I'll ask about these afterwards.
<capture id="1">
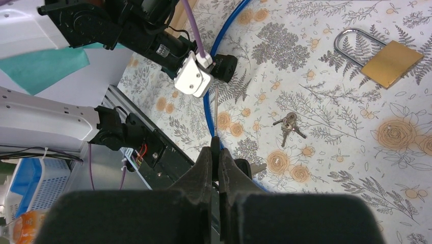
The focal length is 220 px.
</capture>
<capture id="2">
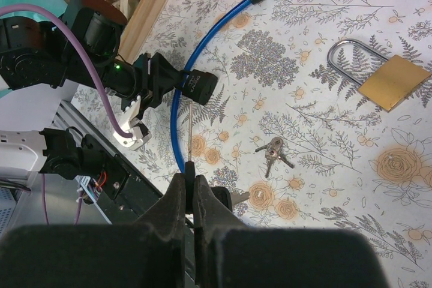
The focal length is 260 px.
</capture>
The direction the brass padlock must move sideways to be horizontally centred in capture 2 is left.
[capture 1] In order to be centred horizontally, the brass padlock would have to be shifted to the left.
